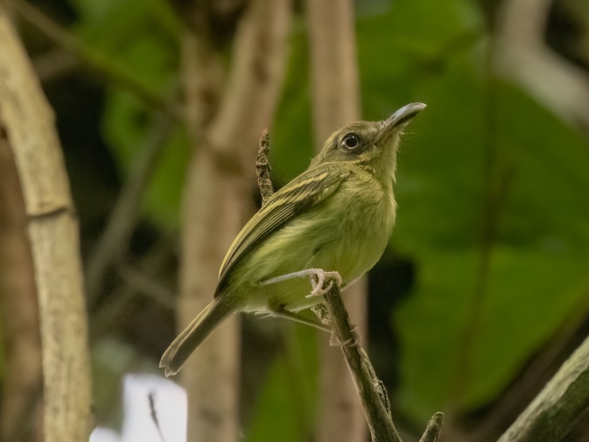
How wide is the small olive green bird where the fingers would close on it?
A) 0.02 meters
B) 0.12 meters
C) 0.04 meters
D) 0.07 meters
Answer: C
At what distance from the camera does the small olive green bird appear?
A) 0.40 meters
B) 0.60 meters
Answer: A
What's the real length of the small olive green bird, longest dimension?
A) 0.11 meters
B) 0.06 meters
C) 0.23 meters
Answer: A
